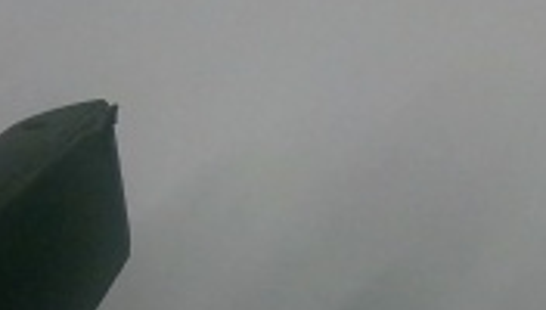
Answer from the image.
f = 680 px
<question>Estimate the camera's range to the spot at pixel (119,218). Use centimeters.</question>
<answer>10 centimeters</answer>
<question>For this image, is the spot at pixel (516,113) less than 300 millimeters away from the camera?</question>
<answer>Yes</answer>
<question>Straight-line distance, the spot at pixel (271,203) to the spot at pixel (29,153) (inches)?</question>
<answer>3 inches</answer>
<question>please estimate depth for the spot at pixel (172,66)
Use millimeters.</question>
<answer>178 millimeters</answer>
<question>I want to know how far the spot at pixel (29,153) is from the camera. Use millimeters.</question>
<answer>84 millimeters</answer>
